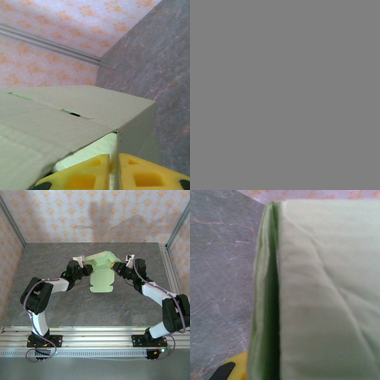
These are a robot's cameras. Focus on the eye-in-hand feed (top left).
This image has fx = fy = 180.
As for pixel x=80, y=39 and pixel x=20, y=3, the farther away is pixel x=80, y=39.
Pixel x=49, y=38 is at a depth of 30.8 inches.
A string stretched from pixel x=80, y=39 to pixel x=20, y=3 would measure 9.6 inches.
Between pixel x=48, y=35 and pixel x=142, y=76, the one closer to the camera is pixel x=142, y=76.
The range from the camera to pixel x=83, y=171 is 2.9 inches.
